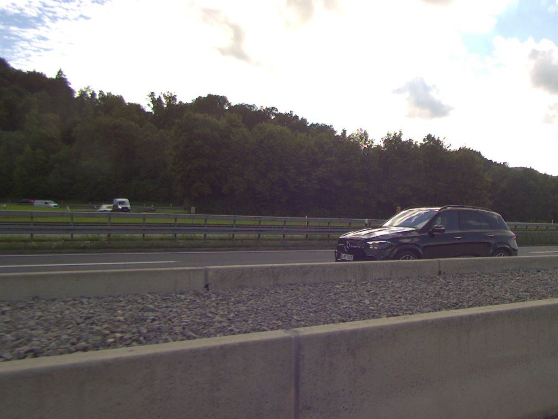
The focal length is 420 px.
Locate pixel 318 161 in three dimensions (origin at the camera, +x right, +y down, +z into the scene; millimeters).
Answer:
(5303, -6108, 56744)

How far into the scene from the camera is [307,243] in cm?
2138

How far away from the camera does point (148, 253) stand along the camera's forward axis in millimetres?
15190

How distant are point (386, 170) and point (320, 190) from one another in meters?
11.9

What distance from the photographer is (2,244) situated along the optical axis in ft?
53.5

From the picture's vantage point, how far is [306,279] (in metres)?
5.24

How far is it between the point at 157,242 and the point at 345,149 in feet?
137

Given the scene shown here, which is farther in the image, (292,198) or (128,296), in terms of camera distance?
(292,198)

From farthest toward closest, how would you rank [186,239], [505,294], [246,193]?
[246,193]
[186,239]
[505,294]

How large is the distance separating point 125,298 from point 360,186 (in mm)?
53075

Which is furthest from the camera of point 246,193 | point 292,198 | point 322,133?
point 322,133

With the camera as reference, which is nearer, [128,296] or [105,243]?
[128,296]

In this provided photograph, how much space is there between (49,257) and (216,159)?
1586 inches

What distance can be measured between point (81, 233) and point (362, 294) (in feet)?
56.9

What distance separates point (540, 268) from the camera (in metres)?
6.68

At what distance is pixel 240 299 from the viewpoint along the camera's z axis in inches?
162

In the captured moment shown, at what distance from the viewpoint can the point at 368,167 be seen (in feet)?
184

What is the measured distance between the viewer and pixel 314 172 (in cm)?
5383

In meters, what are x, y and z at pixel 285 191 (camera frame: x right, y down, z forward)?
(0.91, -2.35, 56.34)

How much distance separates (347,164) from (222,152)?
52.0 feet

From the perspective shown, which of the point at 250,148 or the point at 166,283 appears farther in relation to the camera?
the point at 250,148

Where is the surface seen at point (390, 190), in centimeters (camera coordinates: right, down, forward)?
(1541, -259, 5764)

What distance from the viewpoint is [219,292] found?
4.37 m
